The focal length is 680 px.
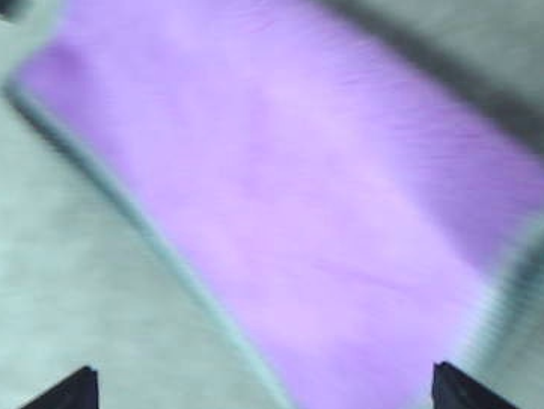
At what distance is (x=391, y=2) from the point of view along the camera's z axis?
21.0cm

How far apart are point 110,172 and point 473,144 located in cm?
16.8

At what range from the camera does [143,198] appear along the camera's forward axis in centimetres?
27.9

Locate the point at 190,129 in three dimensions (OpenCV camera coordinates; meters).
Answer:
(-0.032, -0.029, 0.264)

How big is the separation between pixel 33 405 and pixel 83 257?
0.222 m

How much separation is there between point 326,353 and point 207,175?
8.3cm

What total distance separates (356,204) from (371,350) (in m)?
0.044

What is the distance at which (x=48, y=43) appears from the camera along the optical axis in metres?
0.317

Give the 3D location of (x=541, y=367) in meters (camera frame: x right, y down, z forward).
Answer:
(0.069, 0.042, 0.175)

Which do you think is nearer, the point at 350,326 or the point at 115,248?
the point at 350,326

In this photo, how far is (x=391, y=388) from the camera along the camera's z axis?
0.196 m

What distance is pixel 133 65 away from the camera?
28.8 cm

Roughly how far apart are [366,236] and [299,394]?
5.7 centimetres

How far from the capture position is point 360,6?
21.8cm

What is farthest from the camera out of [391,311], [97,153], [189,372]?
[97,153]

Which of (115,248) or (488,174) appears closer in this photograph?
(488,174)

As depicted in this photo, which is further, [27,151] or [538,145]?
[27,151]

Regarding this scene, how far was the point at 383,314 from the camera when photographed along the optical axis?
0.660 ft

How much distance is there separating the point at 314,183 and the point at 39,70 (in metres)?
0.155

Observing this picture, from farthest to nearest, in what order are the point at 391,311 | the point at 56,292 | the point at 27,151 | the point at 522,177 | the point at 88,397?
the point at 27,151
the point at 56,292
the point at 391,311
the point at 522,177
the point at 88,397

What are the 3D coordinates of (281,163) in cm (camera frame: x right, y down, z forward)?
(0.3, -1.4, 23.2)

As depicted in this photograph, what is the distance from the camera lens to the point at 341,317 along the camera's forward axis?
21.3 centimetres

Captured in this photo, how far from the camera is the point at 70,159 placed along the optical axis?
30.1 cm
